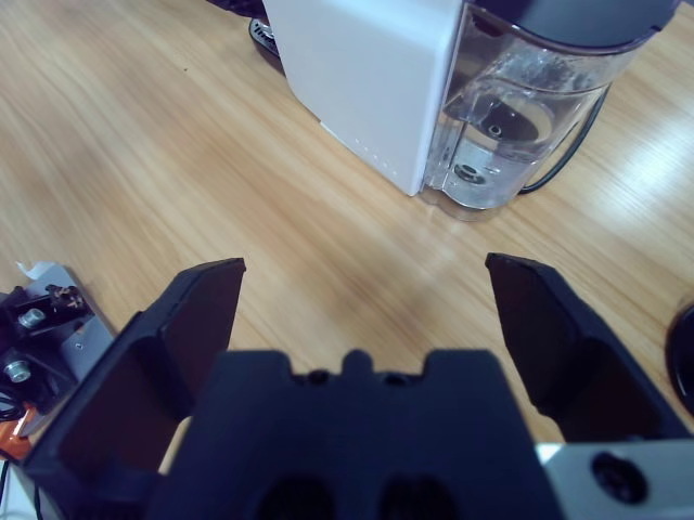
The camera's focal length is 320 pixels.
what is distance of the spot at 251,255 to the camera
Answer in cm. That's 28.9 cm.
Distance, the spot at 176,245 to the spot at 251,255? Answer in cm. Looks like 7.2 cm.
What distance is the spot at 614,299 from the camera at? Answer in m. Roughly 0.259 m from the viewpoint.
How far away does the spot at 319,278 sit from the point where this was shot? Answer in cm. It's about 27.9 cm away.
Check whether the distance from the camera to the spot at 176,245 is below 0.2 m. no
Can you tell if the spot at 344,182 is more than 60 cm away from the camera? no
